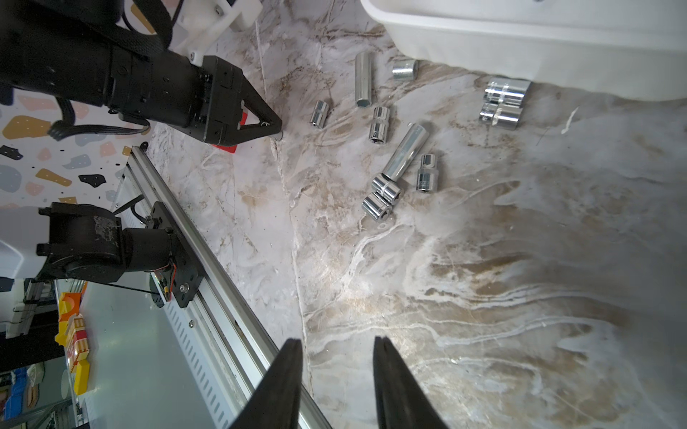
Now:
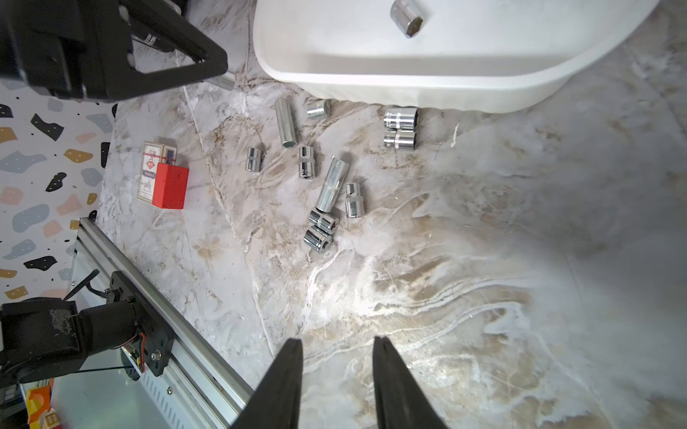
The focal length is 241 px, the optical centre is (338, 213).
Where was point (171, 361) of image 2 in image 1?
[196, 297]
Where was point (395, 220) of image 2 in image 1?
[471, 203]
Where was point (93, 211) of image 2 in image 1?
[145, 142]
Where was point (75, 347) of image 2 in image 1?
[116, 255]
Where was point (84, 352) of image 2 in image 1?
[124, 265]
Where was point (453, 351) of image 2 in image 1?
[512, 358]
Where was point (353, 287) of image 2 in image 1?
[405, 265]
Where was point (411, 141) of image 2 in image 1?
[515, 118]
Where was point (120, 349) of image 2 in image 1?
[151, 274]
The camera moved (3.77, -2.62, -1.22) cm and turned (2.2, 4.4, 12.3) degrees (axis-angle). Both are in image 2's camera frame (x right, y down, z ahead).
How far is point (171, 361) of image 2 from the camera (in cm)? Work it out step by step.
In image 1: (196, 297)
Lens distortion: small, but non-square pixels can throw off triangulation
Depth ≈ 36.0 cm
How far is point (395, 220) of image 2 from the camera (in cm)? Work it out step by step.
In image 1: (471, 203)
Lens distortion: small
With the camera's turn undone = (471, 203) rotated by (-2.2, -4.4, -12.3) degrees = (444, 187)
Shift in x = 444 - 395 = 49 px
Pixels from centre = 444 - 338 = 106 px
Depth = (focal length * move right - pixels from centre * move ahead) / shift = (241 * 3.77 - 106 * (-1.22)) / 49 = (908.57 - (-129.32)) / 49 = 1037.89 / 49 = 21.2 cm
